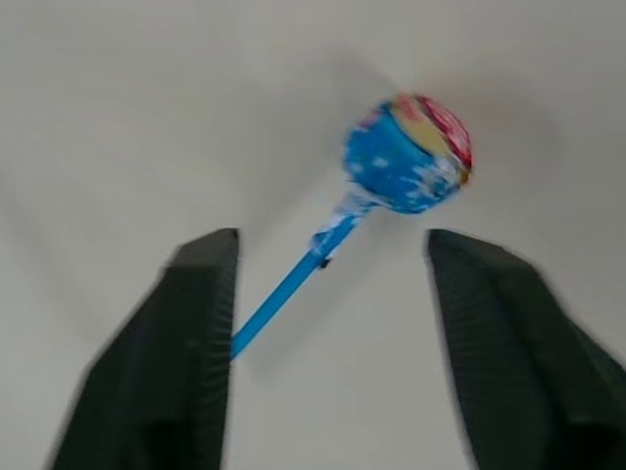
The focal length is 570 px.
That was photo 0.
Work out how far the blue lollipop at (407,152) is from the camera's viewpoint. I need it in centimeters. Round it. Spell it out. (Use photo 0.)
Twelve centimetres.
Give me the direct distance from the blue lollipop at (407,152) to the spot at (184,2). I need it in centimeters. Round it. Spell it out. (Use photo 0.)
Seven centimetres.
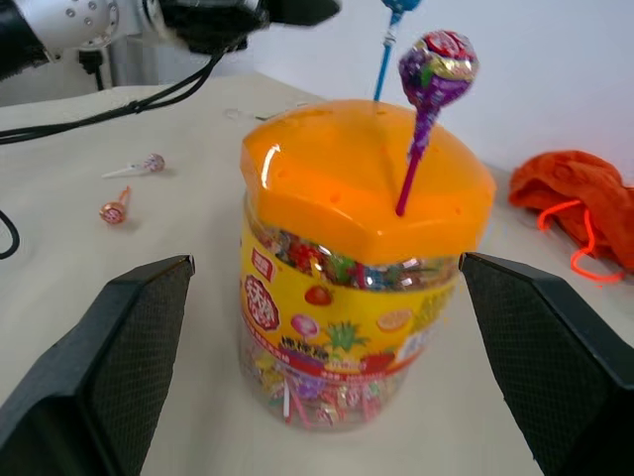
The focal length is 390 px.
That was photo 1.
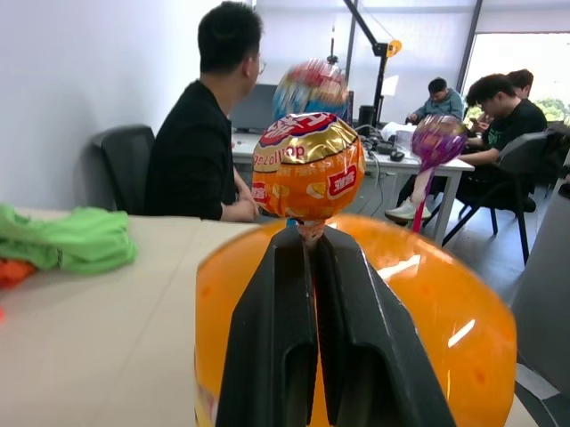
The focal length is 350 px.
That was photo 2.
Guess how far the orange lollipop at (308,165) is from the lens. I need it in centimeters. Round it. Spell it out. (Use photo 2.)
Eight centimetres.
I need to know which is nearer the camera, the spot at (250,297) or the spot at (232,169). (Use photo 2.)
The spot at (250,297).
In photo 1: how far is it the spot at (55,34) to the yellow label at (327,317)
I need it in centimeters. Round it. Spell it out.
Twenty-nine centimetres.
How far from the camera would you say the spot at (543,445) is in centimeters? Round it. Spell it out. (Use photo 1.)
Seven centimetres.
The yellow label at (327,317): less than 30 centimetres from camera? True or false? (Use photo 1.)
True.
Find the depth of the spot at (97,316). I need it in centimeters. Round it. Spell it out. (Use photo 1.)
Seven centimetres.
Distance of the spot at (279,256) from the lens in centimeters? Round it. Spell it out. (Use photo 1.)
Twenty-one centimetres.
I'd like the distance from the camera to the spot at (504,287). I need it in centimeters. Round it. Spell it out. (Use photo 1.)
Eight centimetres.
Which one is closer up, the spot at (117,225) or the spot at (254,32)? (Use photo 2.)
The spot at (117,225).
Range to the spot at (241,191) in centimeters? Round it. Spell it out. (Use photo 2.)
One hundred sixteen centimetres.
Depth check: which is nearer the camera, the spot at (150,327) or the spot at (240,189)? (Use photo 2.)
The spot at (150,327).
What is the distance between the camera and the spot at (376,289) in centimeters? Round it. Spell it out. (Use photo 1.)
Twenty centimetres.
